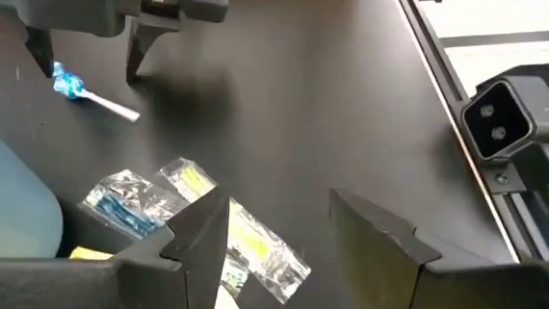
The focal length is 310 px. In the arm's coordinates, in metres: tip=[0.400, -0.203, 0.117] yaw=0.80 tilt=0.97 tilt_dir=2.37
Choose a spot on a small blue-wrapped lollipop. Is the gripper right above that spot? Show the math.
Small blue-wrapped lollipop: at (67, 83)
Where the gripper would land: (267, 275)
Offset right in the picture ≈ -0.161 m
Offset up in the picture ≈ 0.144 m
Picture right, in the arm's axes = (cos(yaw), sin(yaw)) = (cos(0.80), sin(0.80)) = (0.697, 0.717)
Picture up, in the arm's axes = (-sin(yaw), cos(yaw)) = (-0.717, 0.697)
Move = offset right × picture right + offset up × picture up = -0.161 × (0.697, 0.717) + 0.144 × (-0.717, 0.697) = (-0.215, -0.015) m
New position = tip + move = (0.400, -0.203) + (-0.215, -0.015) = (0.185, -0.218) m
Distance to move = √((-0.215)² + (-0.015)²) = 0.216 m
Lined up (within 0.02 m)? 0.216 ≥ 0.02, so no
